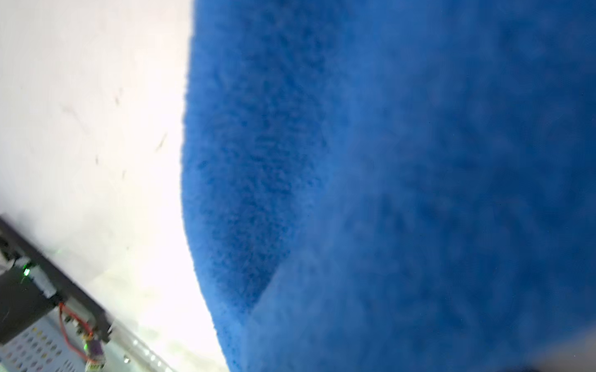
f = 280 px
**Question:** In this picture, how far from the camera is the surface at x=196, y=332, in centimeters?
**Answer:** Around 18cm.

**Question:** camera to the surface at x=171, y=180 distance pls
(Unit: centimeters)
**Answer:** Around 12cm.

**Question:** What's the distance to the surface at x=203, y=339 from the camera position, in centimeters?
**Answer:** Around 18cm.

